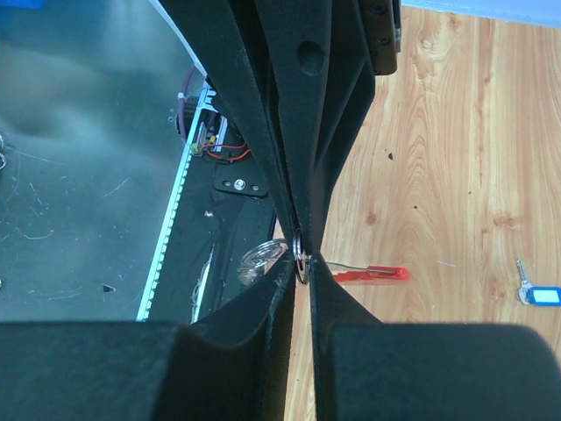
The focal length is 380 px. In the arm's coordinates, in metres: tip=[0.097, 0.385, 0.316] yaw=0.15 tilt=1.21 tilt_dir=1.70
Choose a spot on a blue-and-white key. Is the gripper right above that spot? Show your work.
Blue-and-white key: at (538, 296)
Where the gripper would land: (295, 313)
Error right in the picture ≈ 0.284 m
Error up in the picture ≈ 0.021 m
Picture right, in the arm's axes = (cos(yaw), sin(yaw)) = (cos(0.15), sin(0.15)) = (0.989, 0.149)
Picture up, in the arm's axes = (-sin(yaw), cos(yaw)) = (-0.149, 0.989)
Move = error right × picture right + error up × picture up = 0.284 × (0.989, 0.149) + 0.021 × (-0.149, 0.989) = (0.278, 0.063) m
Target = tip + move = (0.097, 0.385) + (0.278, 0.063) = (0.375, 0.448) m
Length of the move = √(0.278² + 0.063²) = 0.285 m
Lined up (within 0.02 m)? 0.285 ≥ 0.02, so no
